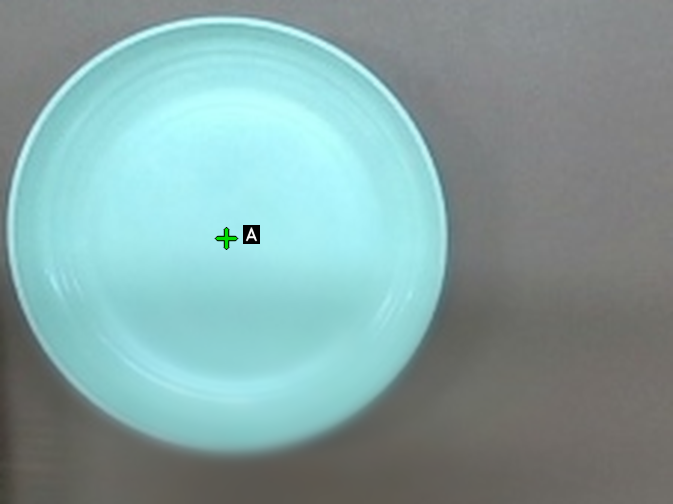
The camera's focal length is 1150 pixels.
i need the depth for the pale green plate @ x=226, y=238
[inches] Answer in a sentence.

The photo places the pale green plate @ x=226, y=238 at a depth of 21.1 inches.

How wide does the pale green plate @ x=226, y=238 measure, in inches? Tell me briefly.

Edge to edge, the pale green plate @ x=226, y=238 spans 7.8 inches.

